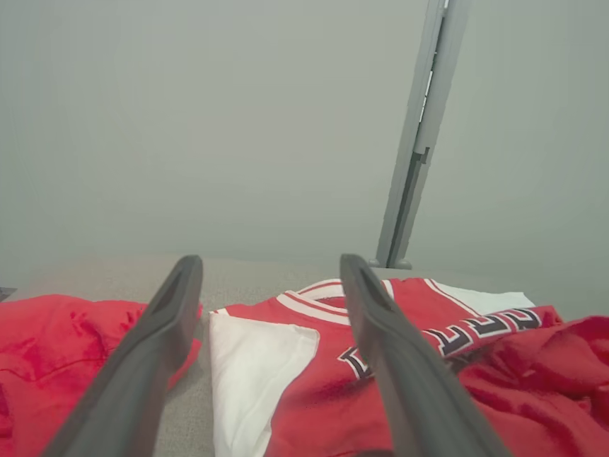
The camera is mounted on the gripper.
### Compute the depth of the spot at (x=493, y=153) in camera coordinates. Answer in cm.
Roughly 75 centimeters from the viewpoint.

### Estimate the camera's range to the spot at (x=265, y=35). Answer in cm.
Estimated at 65 centimeters.

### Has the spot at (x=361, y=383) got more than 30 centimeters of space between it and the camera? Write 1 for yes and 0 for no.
0

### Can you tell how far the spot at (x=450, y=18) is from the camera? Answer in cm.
Roughly 66 centimeters from the viewpoint.

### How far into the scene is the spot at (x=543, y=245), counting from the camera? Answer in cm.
Depth: 83 centimeters.

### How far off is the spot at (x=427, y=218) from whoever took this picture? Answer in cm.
Around 80 centimeters.

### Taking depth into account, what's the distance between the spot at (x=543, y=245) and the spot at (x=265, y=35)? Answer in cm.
Somewhere around 76 centimeters.

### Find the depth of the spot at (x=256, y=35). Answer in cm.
The spot at (x=256, y=35) sits about 64 centimeters away.

